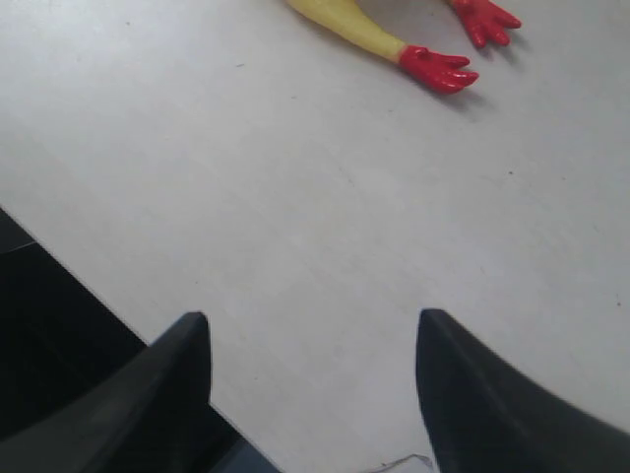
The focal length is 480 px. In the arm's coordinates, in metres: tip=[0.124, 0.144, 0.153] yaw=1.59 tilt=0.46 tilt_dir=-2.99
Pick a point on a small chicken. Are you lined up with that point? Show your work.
Small chicken: at (484, 20)
Spot straight below the gripper: (324, 297)
Gap right in the picture: about 0.094 m
Gap up in the picture: about 0.170 m
Picture right, in the arm's axes = (cos(yaw), sin(yaw)) = (cos(1.59), sin(1.59)) = (-0.019, 1.000)
Picture up, in the arm's axes = (-sin(yaw), cos(yaw)) = (-1.000, -0.019)
Move = gap right * picture right + gap up * picture up = 0.094 * (-0.019, 1.000) + 0.170 * (-1.000, -0.019) = (-0.172, 0.091) m
Goal = tip + move = (0.124, 0.144) + (-0.172, 0.091) = (-0.048, 0.235) m
Distance to move = sqrt((-0.172)^2 + 0.091^2) = 0.195 m
Lined up (within 0.02 m)? 0.195 >= 0.02, so no
